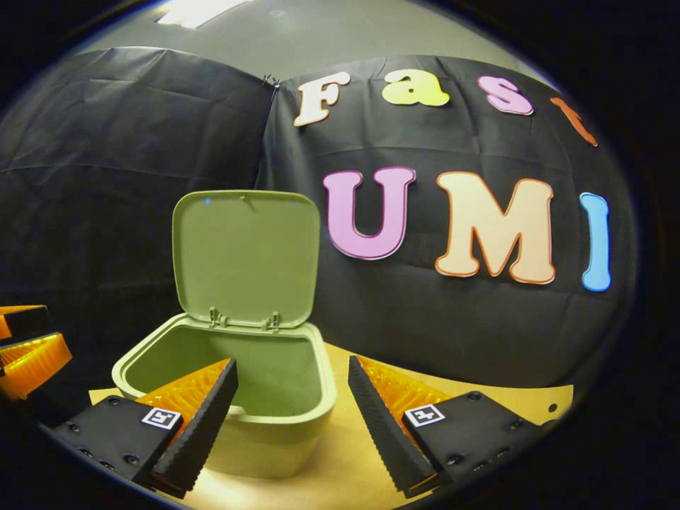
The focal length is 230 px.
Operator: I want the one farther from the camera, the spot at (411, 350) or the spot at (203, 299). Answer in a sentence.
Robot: Checking the spot at (411, 350) against the spot at (203, 299), the farther from the camera turns out to be the spot at (411, 350).
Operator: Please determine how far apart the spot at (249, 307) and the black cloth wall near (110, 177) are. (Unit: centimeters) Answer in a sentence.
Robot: The distance from the spot at (249, 307) to the black cloth wall near (110, 177) is 96.4 cm.
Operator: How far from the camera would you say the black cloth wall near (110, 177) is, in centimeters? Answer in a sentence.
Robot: The distance from the camera to the black cloth wall near (110, 177) is 55.5 cm.
